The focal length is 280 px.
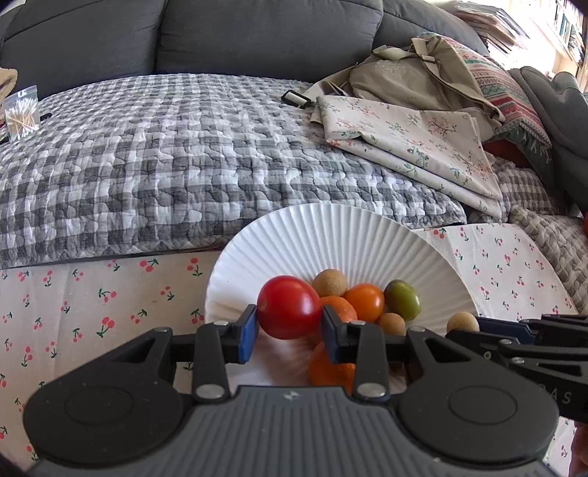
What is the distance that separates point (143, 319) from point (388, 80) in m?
0.608

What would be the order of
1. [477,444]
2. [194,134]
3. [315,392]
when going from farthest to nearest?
[194,134], [315,392], [477,444]

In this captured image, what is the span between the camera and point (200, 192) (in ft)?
0.771

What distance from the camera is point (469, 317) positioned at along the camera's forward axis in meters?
0.157

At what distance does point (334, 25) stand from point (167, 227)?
26.28 inches

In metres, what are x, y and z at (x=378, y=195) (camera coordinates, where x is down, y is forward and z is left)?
(-0.056, 0.286, -0.097)

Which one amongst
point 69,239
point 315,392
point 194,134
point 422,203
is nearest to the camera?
point 315,392

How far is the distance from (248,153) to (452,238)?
0.254 metres

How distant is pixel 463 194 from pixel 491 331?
0.789 ft

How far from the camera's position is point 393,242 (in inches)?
9.59

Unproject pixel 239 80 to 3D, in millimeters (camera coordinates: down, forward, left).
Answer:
(-375, 528, 115)

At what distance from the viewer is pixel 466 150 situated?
382mm

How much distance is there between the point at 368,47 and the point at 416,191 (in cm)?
53.9

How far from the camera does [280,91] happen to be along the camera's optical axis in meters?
0.496

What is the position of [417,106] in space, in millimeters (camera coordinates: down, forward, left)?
(-289, 465, -261)

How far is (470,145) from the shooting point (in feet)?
1.249

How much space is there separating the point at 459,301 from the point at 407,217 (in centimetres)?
12.2

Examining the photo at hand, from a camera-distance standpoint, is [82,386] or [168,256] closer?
[82,386]

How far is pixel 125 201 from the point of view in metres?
0.213

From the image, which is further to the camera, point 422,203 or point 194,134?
point 422,203

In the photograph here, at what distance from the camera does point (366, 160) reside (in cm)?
30.8

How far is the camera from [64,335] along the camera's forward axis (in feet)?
0.513

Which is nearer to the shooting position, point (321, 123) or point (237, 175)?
point (237, 175)
